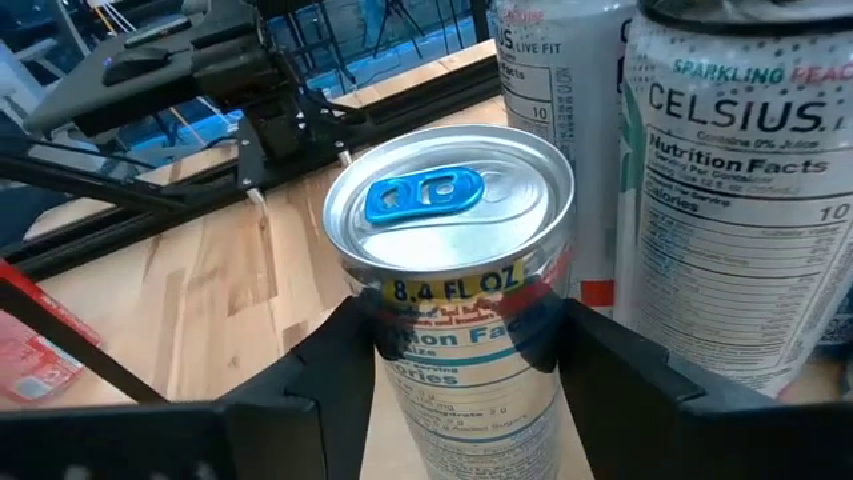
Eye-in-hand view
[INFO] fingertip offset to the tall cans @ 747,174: Right by 4.9 centimetres, then up by 3.9 centimetres, then back by 1.4 centimetres
